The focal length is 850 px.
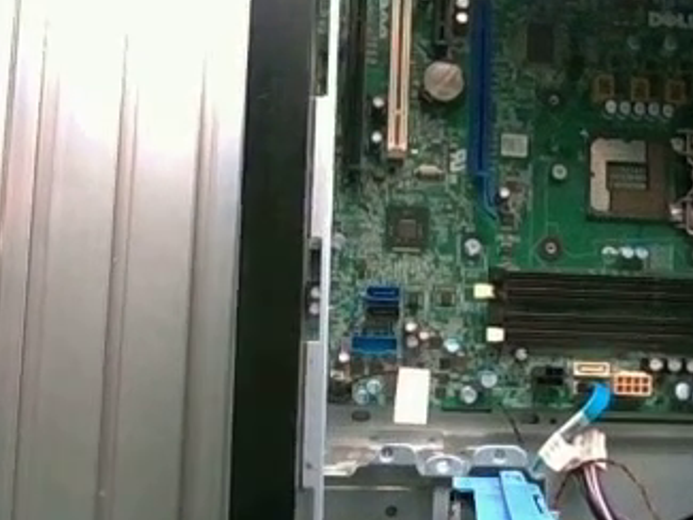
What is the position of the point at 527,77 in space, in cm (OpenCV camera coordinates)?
(9.2, -9.1, 42.8)

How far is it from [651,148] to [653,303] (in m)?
0.080

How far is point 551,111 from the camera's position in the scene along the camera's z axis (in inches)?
16.70

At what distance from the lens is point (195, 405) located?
1.410 ft

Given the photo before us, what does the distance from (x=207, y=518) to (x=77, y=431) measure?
0.077m

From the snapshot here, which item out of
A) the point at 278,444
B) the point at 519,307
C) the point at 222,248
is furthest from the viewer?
the point at 222,248

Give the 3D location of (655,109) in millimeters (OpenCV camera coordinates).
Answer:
(155, -76, 417)

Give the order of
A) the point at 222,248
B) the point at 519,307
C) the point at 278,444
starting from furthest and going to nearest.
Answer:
the point at 222,248 > the point at 519,307 > the point at 278,444

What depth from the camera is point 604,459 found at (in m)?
0.393

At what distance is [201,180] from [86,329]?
0.309 ft

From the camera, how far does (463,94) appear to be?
16.82 inches

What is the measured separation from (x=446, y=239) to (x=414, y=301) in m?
0.035

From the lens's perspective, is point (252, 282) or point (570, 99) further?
point (570, 99)

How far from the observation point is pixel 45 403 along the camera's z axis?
1.422ft

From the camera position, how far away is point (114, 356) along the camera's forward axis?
1.429 ft

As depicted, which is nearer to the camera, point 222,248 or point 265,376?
point 265,376

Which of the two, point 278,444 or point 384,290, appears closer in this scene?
point 278,444

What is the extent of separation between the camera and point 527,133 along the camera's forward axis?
0.423 m

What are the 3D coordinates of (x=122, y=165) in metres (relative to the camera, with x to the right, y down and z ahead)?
(-0.111, -0.046, 0.450)

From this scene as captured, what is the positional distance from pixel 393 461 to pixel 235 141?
0.234 m

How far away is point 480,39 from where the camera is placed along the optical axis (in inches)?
16.94

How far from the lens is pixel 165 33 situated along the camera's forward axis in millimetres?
459

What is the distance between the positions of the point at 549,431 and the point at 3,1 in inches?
13.78
